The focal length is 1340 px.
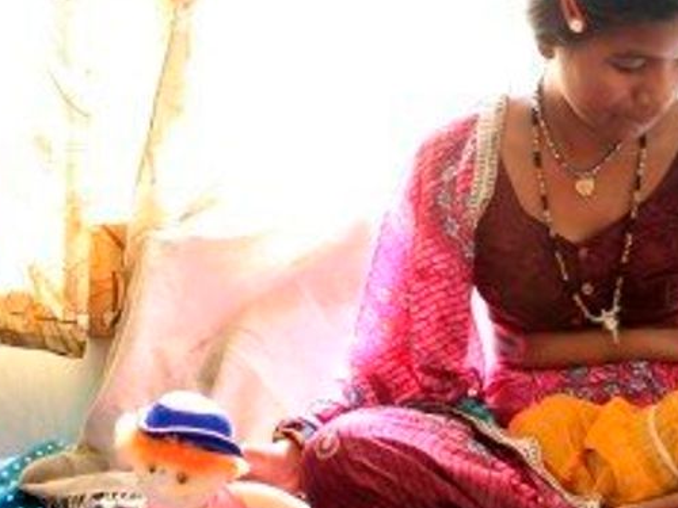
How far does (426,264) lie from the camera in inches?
67.7

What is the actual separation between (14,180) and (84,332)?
26 centimetres

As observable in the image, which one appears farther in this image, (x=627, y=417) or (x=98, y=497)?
(x=98, y=497)

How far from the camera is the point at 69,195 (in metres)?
2.14

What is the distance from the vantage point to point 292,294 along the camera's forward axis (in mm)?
2124

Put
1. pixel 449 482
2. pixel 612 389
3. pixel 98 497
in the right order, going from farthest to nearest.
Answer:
pixel 98 497 → pixel 612 389 → pixel 449 482

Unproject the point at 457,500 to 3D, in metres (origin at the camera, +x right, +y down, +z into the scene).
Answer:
(0.13, 0.26, 1.42)

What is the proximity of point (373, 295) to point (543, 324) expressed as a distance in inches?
9.0

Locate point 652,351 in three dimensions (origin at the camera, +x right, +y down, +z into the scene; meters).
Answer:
(0.42, 0.13, 1.76)

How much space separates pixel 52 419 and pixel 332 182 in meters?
0.65

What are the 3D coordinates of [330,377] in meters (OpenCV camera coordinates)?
(-0.01, 0.19, 2.09)

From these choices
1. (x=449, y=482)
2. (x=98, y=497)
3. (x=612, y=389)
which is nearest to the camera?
(x=449, y=482)

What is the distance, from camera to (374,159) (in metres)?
2.20

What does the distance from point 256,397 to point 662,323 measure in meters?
0.64

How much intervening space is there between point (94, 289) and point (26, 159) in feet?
0.75

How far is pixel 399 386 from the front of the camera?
168cm

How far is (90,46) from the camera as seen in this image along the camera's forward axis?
213cm

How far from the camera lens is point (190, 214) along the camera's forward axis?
2184mm

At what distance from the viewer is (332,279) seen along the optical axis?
2118 millimetres

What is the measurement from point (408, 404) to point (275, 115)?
70 centimetres

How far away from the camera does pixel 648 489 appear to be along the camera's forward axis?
1.52 m

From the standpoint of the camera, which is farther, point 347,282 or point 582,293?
point 347,282

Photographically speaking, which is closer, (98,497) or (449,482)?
(449,482)
